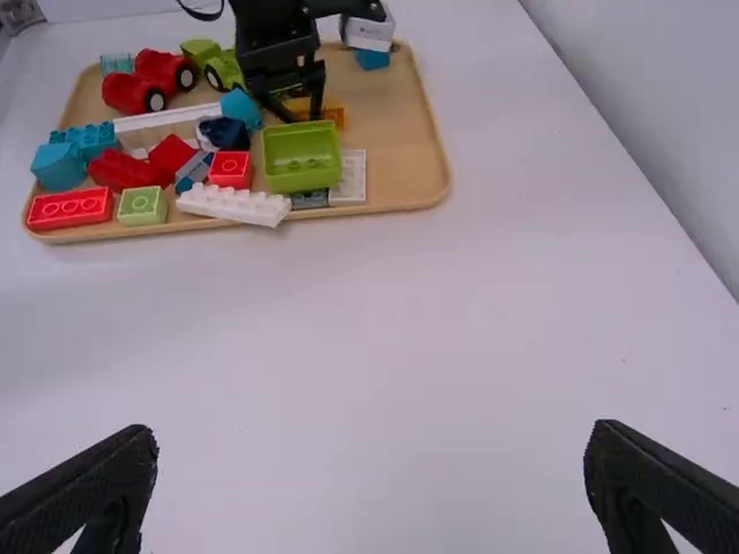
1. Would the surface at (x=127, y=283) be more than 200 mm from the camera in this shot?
Yes.
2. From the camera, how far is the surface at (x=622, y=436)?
About 82 mm.
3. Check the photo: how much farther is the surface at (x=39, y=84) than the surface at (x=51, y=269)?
About 146 mm.
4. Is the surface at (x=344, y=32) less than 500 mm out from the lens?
Yes.
